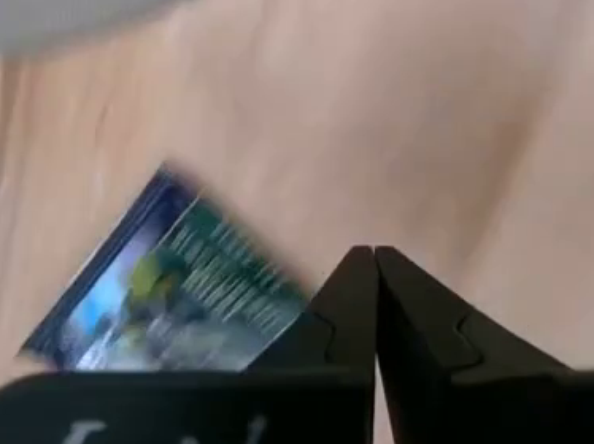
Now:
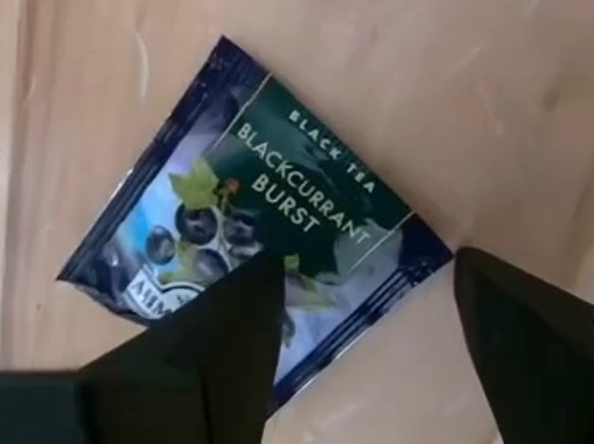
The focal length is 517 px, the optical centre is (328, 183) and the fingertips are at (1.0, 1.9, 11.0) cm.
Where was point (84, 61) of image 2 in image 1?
[49, 173]
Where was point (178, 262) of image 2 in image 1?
[125, 339]
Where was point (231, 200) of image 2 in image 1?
[171, 288]
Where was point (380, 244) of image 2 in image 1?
[287, 324]
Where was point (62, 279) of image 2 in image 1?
[23, 349]
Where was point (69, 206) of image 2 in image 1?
[29, 291]
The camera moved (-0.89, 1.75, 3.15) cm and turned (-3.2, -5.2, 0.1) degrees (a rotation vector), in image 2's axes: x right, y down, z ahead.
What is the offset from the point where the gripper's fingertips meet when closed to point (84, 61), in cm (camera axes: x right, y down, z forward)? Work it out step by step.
Match in image 1: (49, 173)
Lens distortion: small
With the camera's turn undone = (49, 173) rotated by (3.2, 5.2, -0.1) degrees = (106, 146)
Disparity in y = 146 - 61 = 85 px
Pixels from centre = 146 - 183 = -37 px
Depth = (focal length * move down - pixels from centre * move ahead) / disparity = (517 * 1.75 - (-37) * 3.15) / 85 = (904.75 - (-116.55)) / 85 = 1021.3 / 85 = 12.0 cm
Right of the camera = (x - centre x) * depth / focal length = (84 - 328) * 12.0 / 517 = -5.7 cm
Down from the camera = (y - centre y) * depth / focal length = (61 - 183) * 12.0 / 517 = -2.8 cm
Offset = (right, down, depth) - fingertips = (-5.7, -2.8, 12.0) - (1.0, 1.9, 11.0) = (-6.7, -4.7, 1.0) cm
Is that point where the fingertips would close? no
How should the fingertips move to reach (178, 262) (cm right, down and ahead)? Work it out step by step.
Match in image 1: (125, 339)
Lens distortion: small
With the camera's turn undone = (125, 339) rotated by (3.2, 5.2, -0.1) degrees = (180, 304)
Disparity in y = 304 - 262 = 42 px
Pixels from centre = 304 - 183 = 121 px
Depth = (focal length * move down - pixels from centre * move ahead) / disparity = (517 * 1.75 - 121 * 3.15) / 42 = (904.75 - 381.15) / 42 = 523.6 / 42 = 12.5 cm
Right of the camera = (x - centre x) * depth / focal length = (178 - 328) * 12.5 / 517 = -3.6 cm
Down from the camera = (y - centre y) * depth / focal length = (262 - 183) * 12.5 / 517 = 1.9 cm
Offset = (right, down, depth) - fingertips = (-3.6, 1.9, 12.5) - (1.0, 1.9, 11.0) = (-4.6, 0.0, 1.5) cm
Is that point where the fingertips would close? maybe
